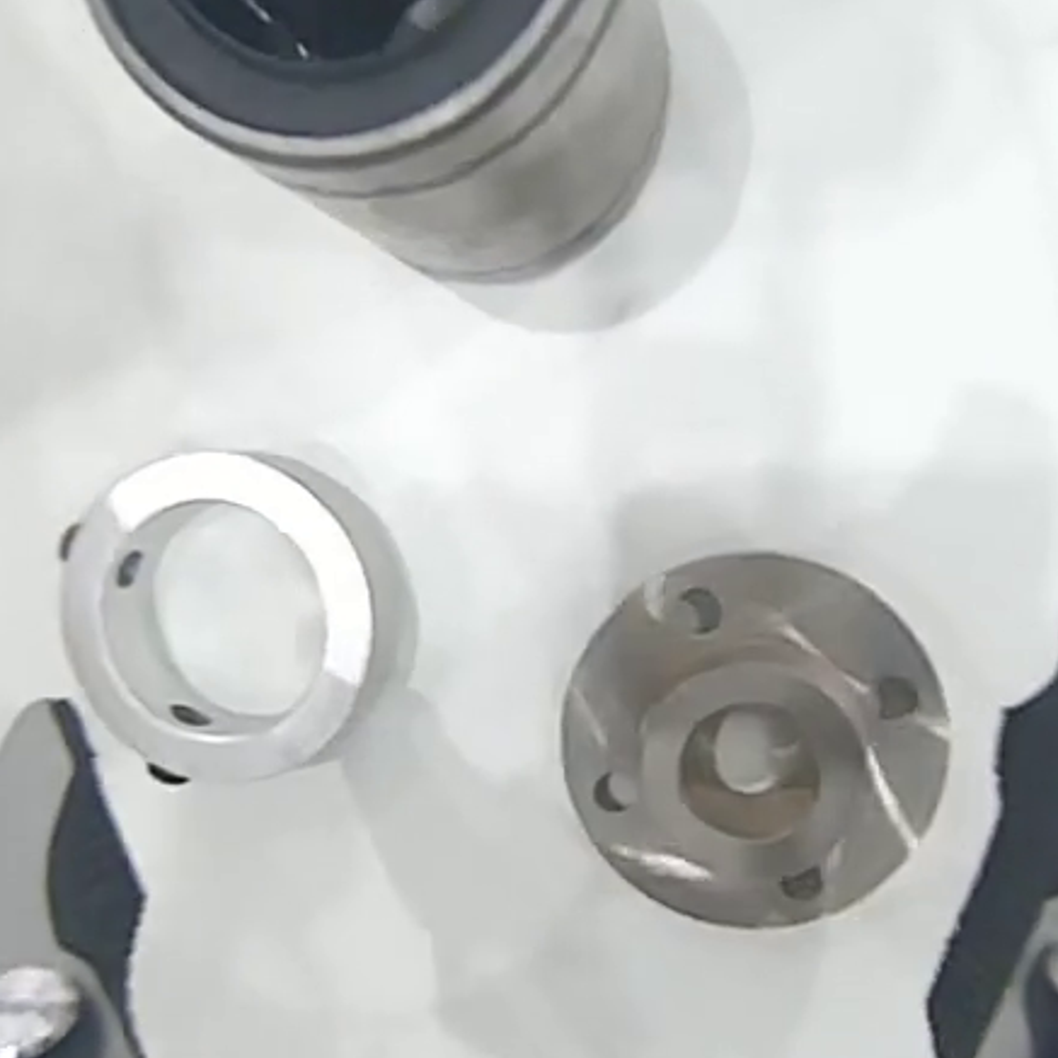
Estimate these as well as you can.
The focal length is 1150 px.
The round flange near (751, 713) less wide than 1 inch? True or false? false
